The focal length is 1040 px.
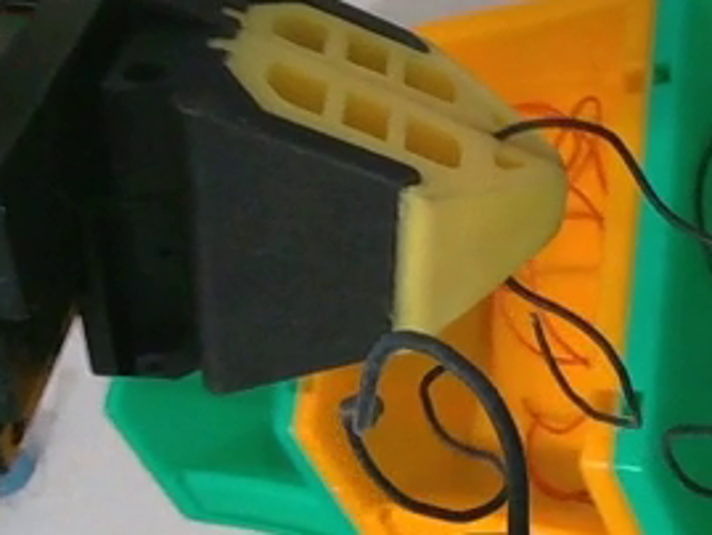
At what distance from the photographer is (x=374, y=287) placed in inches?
6.62

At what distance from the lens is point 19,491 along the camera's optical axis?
0.629 metres

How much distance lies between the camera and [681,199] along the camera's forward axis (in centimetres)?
26.3

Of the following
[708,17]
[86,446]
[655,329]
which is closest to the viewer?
[655,329]

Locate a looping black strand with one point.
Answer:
[459, 390]

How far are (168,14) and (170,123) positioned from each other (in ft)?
0.075

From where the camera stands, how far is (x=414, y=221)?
0.160 metres

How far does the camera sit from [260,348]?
178 mm

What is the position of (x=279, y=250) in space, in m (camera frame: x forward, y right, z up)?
(0.165, -0.011, 0.003)

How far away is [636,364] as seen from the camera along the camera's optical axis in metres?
0.256

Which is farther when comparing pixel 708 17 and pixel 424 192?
pixel 708 17

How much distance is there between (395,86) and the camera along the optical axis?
0.583 feet

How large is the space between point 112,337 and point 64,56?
0.052 m

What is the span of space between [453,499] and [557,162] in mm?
218

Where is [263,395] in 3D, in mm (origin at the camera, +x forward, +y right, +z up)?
(473, -39, -56)

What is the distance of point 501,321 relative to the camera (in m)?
0.389

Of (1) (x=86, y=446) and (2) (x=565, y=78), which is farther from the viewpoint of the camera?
(1) (x=86, y=446)

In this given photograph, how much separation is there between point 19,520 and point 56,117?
0.518 metres
